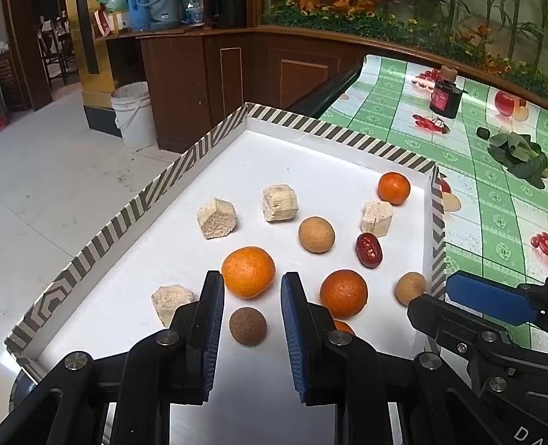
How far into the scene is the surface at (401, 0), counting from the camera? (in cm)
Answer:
94
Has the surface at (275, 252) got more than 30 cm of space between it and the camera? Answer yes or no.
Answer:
No.
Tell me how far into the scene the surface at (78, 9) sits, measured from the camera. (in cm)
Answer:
129
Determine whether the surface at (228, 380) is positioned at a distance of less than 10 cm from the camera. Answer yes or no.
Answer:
No.
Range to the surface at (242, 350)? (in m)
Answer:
0.17
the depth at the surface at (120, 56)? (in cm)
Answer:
155
